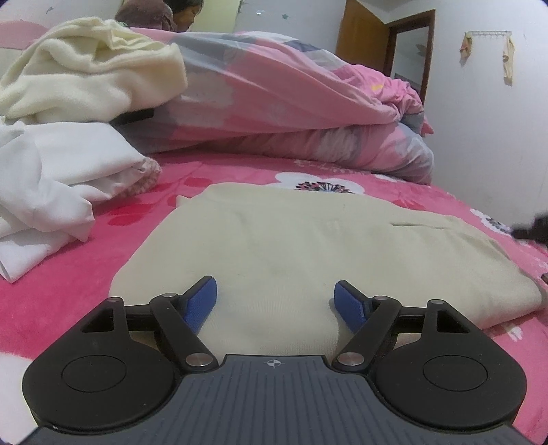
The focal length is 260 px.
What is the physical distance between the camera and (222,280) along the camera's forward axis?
0.143 meters

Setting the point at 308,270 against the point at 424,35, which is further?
the point at 424,35

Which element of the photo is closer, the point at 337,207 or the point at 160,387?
the point at 160,387

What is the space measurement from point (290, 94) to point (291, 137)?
5.71 inches

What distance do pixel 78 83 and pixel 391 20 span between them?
3080 millimetres

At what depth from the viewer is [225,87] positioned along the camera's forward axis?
16.46 inches

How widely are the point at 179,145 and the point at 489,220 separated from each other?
88.8 cm

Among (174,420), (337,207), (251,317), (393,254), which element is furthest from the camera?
(337,207)

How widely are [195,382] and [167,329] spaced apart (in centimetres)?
2.7

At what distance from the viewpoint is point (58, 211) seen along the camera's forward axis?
0.488ft

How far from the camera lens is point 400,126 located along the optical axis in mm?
762

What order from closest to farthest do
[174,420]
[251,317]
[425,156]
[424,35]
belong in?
1. [174,420]
2. [251,317]
3. [425,156]
4. [424,35]

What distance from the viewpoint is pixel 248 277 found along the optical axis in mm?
149

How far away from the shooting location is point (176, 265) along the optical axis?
149 millimetres

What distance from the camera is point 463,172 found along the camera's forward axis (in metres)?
1.390

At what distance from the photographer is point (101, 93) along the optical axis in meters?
0.248

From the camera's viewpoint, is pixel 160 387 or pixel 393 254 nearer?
pixel 160 387

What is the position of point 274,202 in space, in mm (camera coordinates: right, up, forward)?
(0, 23, 251)

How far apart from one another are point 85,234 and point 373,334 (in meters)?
0.221

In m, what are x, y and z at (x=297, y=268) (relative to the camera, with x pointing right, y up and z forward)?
(0.015, -0.026, 0.162)

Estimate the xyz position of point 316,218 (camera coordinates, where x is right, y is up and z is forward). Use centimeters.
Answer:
(3.8, 0.7, 23.0)

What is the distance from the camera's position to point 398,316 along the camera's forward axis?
0.085m

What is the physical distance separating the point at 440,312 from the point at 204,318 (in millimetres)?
103
